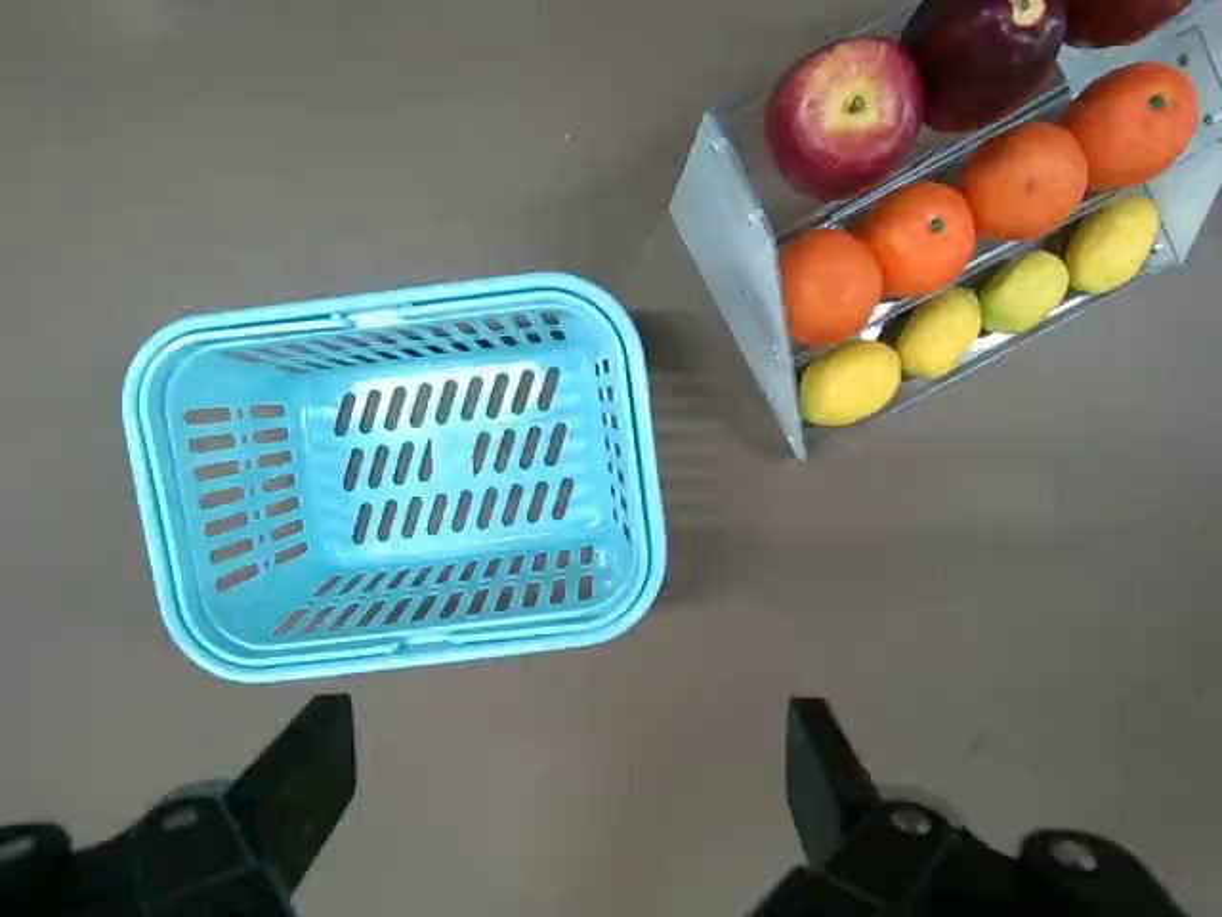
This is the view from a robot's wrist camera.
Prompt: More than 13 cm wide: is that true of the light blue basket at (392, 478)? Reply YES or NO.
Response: YES

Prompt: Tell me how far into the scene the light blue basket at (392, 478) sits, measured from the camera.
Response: About 635 mm.

